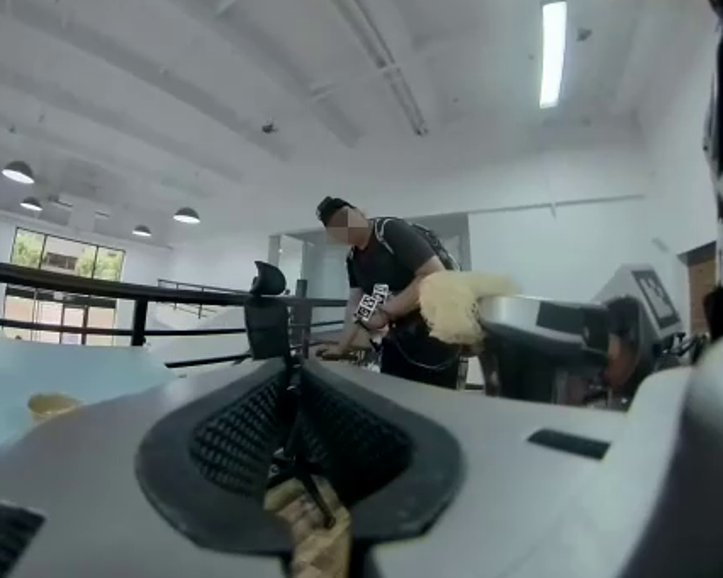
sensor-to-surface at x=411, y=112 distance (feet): 9.7
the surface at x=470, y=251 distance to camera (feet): 11.0
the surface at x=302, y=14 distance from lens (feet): 5.1
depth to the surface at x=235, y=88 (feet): 8.3
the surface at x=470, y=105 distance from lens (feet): 9.7
